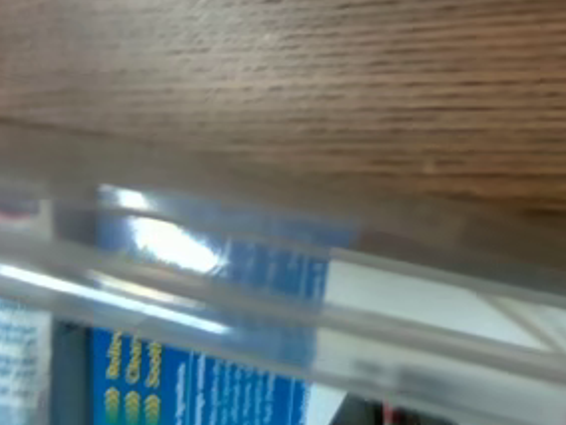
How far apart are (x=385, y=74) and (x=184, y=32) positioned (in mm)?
56

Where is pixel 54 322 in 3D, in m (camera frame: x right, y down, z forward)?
(-0.047, 0.023, 0.151)

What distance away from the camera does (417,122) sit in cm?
15.2

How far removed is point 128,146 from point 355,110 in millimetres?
66

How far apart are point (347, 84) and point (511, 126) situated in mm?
41

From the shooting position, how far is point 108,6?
0.183 m

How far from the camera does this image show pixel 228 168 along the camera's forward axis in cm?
17.6

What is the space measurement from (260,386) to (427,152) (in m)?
0.065

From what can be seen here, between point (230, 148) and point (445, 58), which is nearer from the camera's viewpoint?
point (445, 58)

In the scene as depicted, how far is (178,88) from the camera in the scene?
0.179m

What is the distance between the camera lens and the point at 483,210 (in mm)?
150

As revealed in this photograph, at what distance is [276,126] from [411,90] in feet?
0.122

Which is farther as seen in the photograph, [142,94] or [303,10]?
[142,94]

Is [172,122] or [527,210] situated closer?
[527,210]

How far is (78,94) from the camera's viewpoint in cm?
19.2

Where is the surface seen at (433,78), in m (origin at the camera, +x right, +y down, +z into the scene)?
(0.036, -0.032, 0.149)

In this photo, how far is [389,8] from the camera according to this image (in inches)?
5.90

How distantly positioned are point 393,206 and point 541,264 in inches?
1.45

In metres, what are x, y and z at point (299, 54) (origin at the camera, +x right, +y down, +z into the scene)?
(0.005, -0.039, 0.162)

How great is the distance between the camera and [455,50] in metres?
0.145

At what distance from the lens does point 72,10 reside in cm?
18.8
